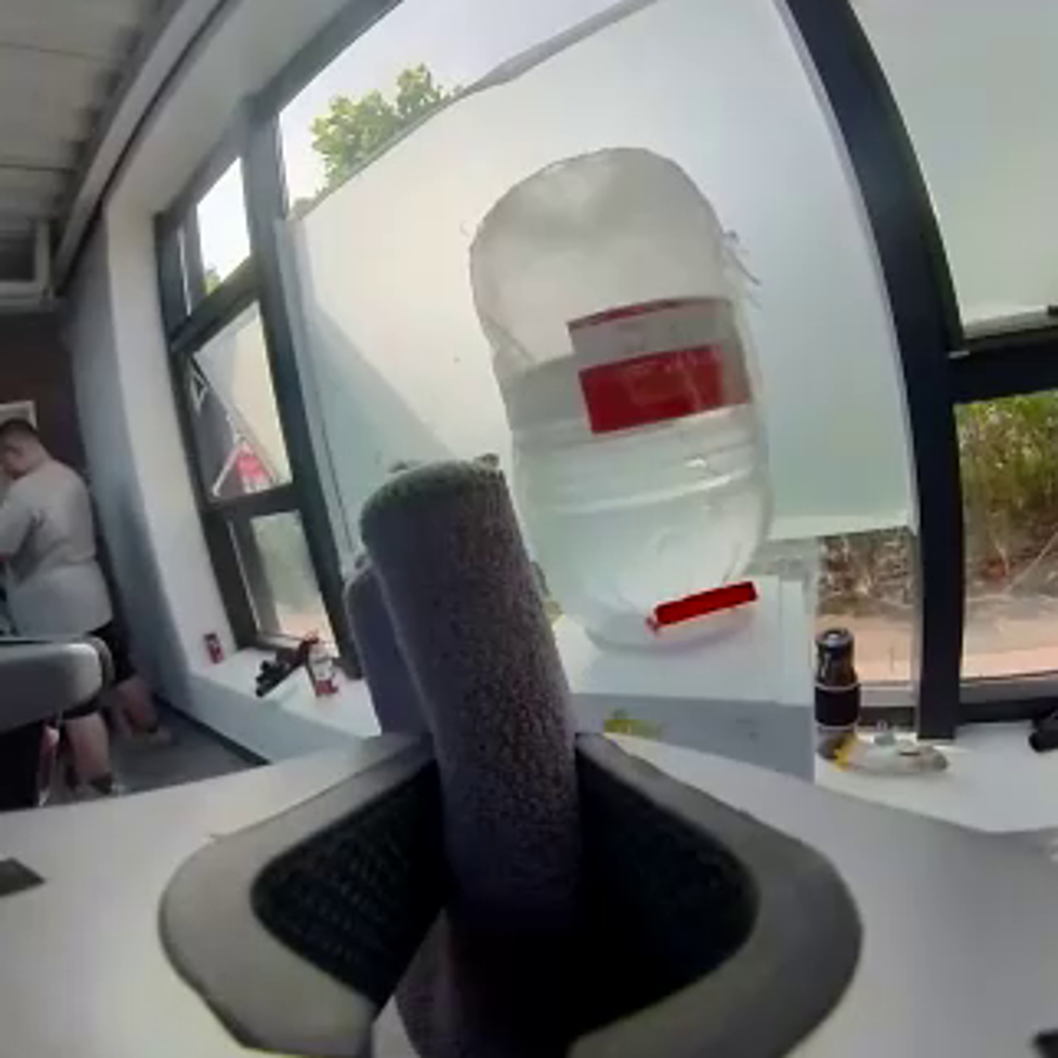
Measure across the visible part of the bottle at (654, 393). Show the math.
Physical size ≈ 22.7 cm
Edges: (511, 421), (750, 375)
Size in pixels = sqrt((750 - 511)^2 + (421 - 375)^2) = 243 px
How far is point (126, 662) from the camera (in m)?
1.986
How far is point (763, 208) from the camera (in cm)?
81.6
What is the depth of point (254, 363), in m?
1.855
